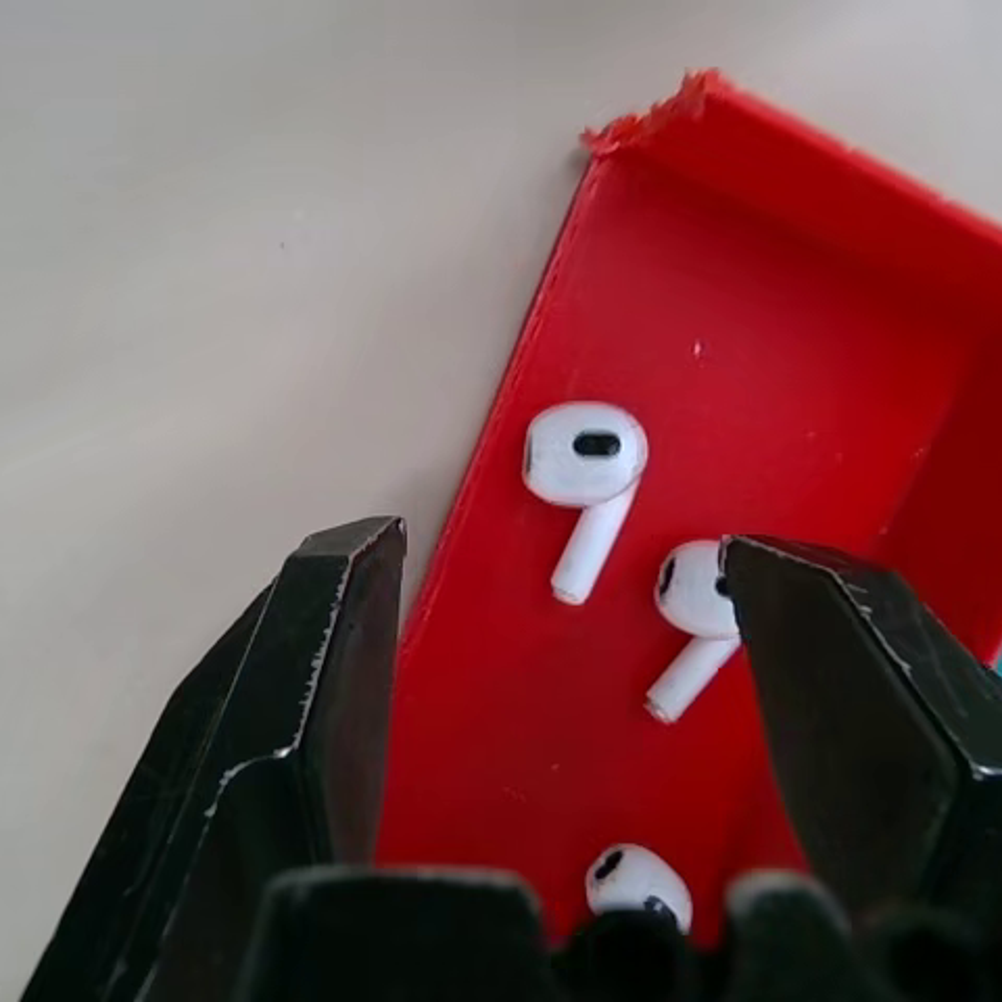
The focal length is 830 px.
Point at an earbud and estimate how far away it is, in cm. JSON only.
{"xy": [585, 460], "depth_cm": 11.4}
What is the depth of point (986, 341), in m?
0.127
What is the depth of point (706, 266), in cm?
12.0
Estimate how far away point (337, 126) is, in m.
0.113
